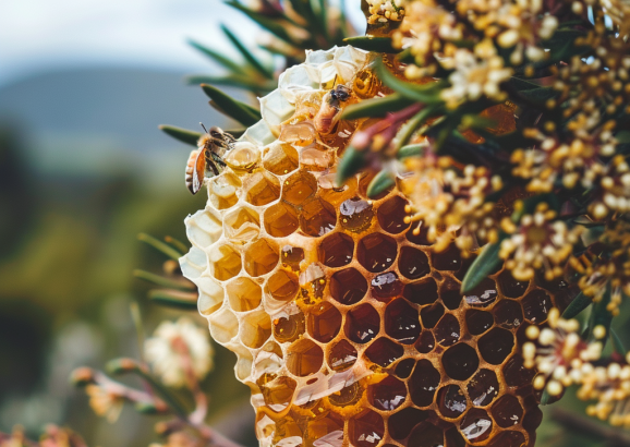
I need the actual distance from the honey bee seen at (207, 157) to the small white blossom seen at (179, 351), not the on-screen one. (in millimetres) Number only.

76

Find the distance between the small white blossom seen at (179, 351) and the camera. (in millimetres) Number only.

169

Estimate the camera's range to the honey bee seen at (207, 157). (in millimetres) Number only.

108

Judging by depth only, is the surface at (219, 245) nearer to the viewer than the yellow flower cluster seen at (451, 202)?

no

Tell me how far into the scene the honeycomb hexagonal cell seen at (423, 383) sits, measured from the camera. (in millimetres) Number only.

103

